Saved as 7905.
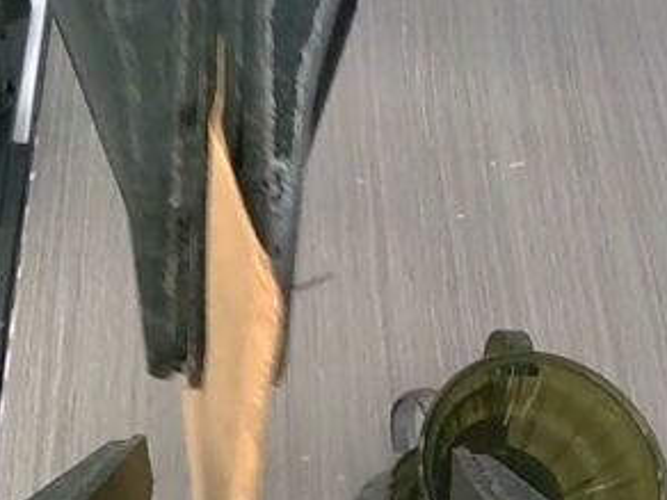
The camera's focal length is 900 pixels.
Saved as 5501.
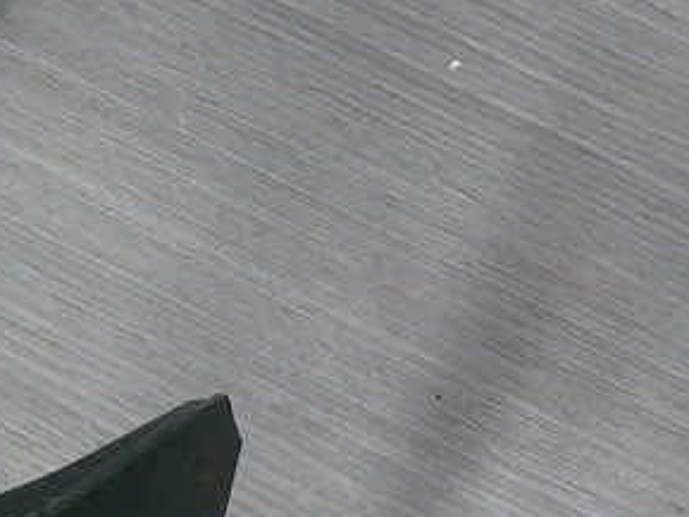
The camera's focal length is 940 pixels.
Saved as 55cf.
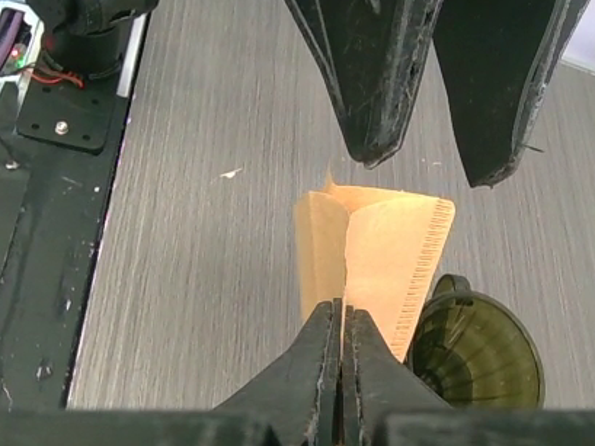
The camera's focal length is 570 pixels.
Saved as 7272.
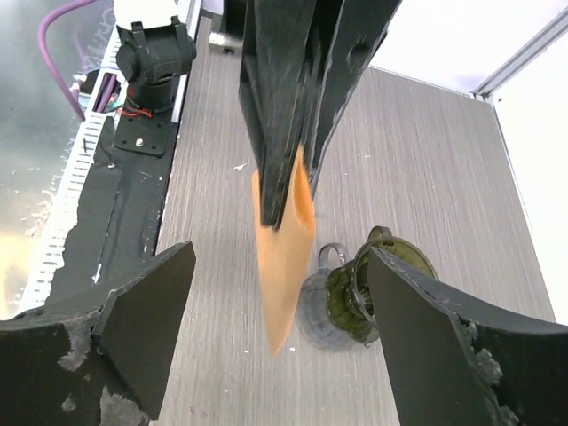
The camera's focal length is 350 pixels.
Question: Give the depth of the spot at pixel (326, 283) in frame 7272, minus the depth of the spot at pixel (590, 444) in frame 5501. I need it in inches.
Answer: 4.6 inches

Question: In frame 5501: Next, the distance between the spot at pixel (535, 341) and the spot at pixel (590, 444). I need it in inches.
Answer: 1.5 inches

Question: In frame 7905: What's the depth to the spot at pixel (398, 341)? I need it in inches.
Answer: 22.1 inches

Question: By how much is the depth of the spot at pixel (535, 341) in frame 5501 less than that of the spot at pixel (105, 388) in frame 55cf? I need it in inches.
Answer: 5.5 inches

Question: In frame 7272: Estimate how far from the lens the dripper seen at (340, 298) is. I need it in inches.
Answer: 14.8 inches

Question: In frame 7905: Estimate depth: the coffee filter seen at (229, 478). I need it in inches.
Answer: 4.3 inches

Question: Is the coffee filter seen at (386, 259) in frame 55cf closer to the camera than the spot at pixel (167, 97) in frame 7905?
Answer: no

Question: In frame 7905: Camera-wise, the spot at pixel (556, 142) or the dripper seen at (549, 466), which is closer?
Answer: the dripper seen at (549, 466)

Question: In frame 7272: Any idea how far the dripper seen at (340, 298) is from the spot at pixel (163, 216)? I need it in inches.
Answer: 10.3 inches

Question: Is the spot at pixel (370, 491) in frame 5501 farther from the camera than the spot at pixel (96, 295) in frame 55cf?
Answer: no

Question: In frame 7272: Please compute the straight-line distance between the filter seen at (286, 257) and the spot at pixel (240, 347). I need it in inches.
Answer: 13.0 inches

